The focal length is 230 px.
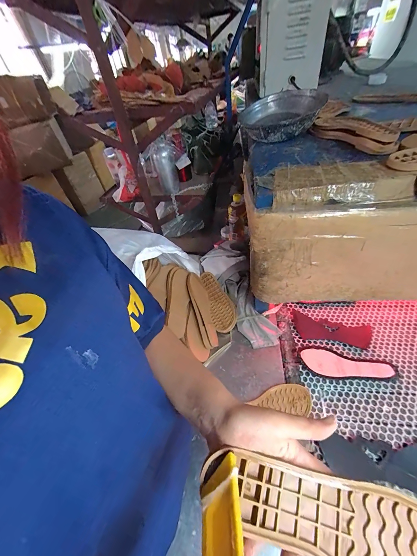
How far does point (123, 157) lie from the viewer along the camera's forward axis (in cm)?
92.0

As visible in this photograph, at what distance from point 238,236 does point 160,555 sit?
814mm

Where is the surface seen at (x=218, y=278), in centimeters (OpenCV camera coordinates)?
(3.4, 0.3, 79.1)

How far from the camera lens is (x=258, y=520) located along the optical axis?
18.7 centimetres

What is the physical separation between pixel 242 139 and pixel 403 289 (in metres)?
1.88

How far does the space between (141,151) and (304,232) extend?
0.68 metres

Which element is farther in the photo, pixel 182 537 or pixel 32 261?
pixel 182 537

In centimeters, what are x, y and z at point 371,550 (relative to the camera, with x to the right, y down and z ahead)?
(12.9, 21.5, 17.9)

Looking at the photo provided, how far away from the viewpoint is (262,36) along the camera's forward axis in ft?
3.00

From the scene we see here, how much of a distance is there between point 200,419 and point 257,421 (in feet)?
0.23

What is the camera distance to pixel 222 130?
1.35 m

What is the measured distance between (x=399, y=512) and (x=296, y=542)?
0.293 feet

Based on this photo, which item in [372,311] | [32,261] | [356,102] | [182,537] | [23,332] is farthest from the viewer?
[356,102]

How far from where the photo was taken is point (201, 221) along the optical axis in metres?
1.22

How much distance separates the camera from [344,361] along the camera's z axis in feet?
1.90

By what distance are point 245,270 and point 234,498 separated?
2.122 ft

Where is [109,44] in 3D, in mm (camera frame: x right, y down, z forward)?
(-279, -659, 641)

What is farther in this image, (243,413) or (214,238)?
(214,238)

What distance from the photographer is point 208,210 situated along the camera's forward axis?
1.23 metres

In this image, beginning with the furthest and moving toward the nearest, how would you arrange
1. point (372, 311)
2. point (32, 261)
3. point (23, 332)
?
point (372, 311) > point (32, 261) > point (23, 332)

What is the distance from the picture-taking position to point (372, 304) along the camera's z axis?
0.71m

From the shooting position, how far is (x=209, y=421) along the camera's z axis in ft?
0.74
